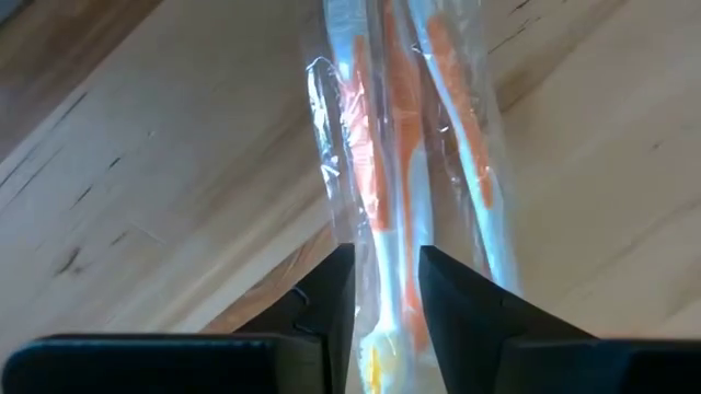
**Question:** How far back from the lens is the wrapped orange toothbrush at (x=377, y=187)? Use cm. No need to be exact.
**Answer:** Approximately 12 cm

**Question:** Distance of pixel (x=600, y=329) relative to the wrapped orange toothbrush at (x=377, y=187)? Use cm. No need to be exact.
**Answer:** Approximately 12 cm

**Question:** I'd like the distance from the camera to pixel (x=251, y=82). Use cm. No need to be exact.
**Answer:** Approximately 11 cm

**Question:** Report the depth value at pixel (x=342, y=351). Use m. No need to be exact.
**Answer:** Approximately 0.08 m

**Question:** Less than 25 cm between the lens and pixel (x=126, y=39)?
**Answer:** Yes

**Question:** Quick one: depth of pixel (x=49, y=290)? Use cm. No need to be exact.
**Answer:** Approximately 13 cm

